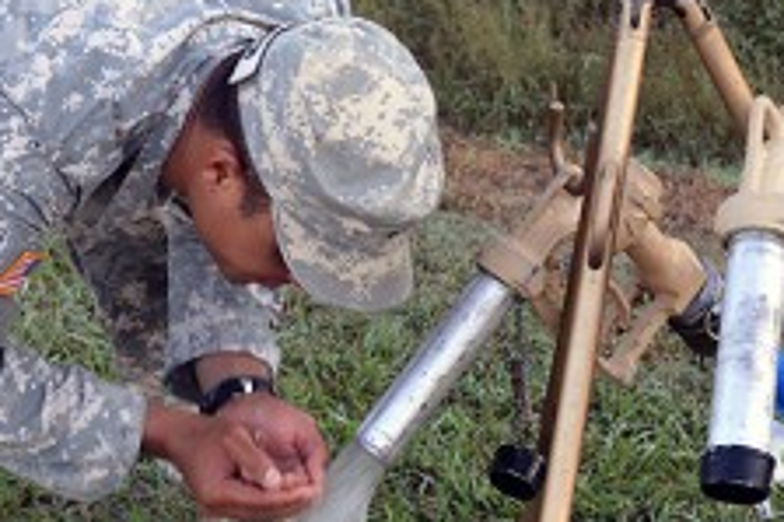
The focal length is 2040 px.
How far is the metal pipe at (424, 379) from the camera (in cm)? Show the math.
Edge pixels: (503, 282), (368, 455)
Actual span ≈ 24.6 cm
Apparent span = √((503 − 368)² + (455 − 282)²) = 219 px
Distance = focal length × actual span / apparent span = 2040 × 24.6 / 219 = 229.2 cm
